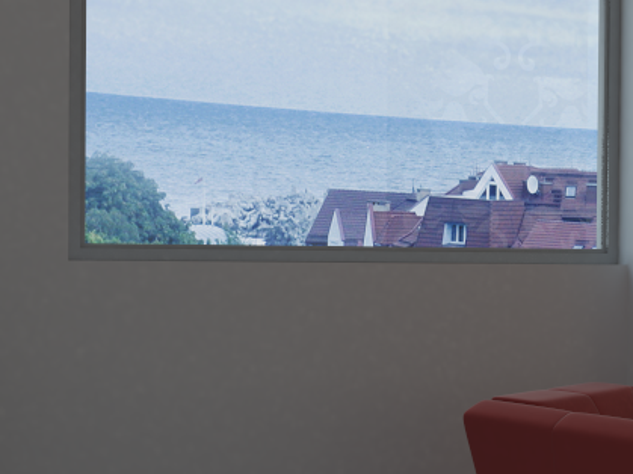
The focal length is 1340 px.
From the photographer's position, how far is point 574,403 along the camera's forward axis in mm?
4695

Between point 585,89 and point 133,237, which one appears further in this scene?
point 585,89

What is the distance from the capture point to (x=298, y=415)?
552cm

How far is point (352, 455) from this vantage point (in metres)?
5.56

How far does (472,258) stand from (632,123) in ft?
3.02

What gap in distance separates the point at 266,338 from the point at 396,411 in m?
0.64

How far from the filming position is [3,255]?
528 cm

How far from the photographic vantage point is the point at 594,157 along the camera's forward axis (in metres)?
5.95

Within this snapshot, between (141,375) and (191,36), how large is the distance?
141 centimetres

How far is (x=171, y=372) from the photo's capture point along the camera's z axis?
5410 millimetres

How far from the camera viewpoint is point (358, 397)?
557 cm

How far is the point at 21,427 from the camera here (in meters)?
5.28

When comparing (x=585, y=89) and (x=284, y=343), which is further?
(x=585, y=89)

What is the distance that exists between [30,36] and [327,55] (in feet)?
4.01

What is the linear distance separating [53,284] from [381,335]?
1356 millimetres

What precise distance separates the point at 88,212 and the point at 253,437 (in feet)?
3.73

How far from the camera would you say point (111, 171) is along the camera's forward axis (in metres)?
5.50

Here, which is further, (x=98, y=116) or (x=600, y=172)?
(x=600, y=172)

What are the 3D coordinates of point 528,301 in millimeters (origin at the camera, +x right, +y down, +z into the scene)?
(912, 277, 5737)

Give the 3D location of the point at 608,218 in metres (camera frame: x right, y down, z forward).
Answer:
(1.30, -0.08, 5.93)

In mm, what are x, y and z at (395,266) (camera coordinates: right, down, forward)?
(331, 124, 5614)
